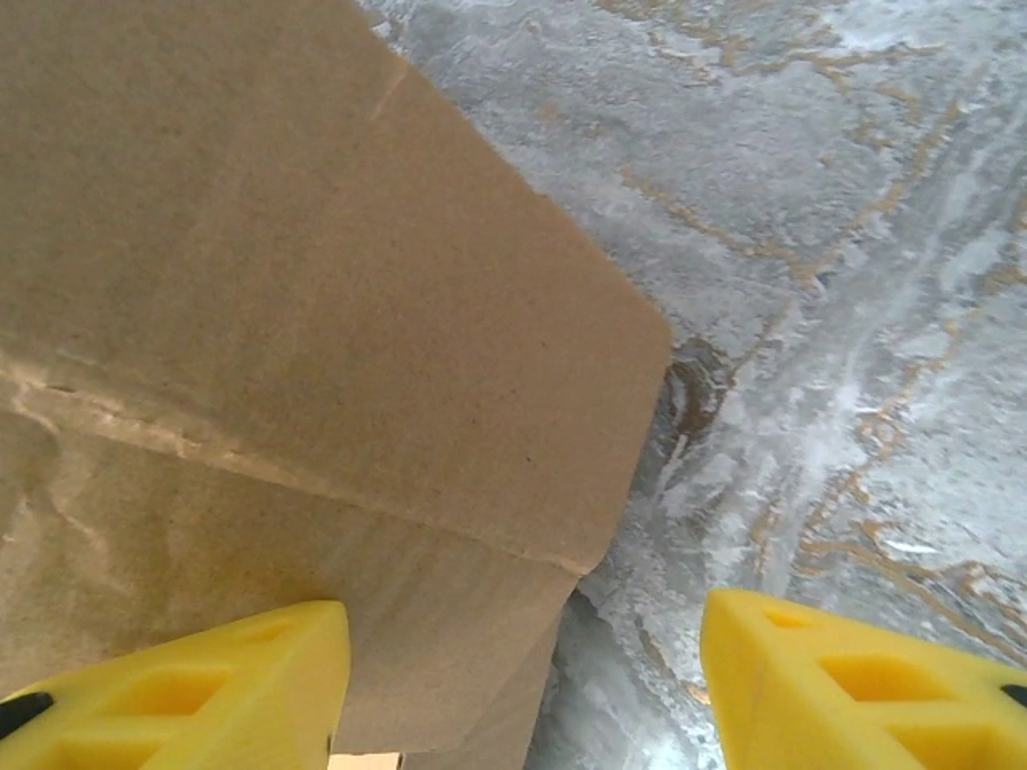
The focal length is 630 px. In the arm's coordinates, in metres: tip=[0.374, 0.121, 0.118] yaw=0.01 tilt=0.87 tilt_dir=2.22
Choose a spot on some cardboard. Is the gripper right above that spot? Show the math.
Cardboard: pixel (318, 361)
Where the gripper would land: (733, 572)
Gap right in the image ≈ -0.011 m
Gap up in the image ≈ 0.036 m
Image right, in the arm's axes = (cos(yaw), sin(yaw)) = (cos(0.01), sin(0.01)) = (1.000, 0.010)
Image up, in the arm's axes = (-sin(yaw), cos(yaw)) = (-0.010, 1.000)
Move = gap right × image right + gap up × image up = -0.011 × (1.000, 0.010) + 0.036 × (-0.010, 1.000) = (-0.011, 0.036) m
Target = tip + move = (0.374, 0.121) + (-0.011, 0.036) = (0.363, 0.157) m
Length of the move = √((-0.011)² + 0.036²) = 0.038 m
Lined up (within 0.02 m)? 0.038 ≥ 0.02, so no
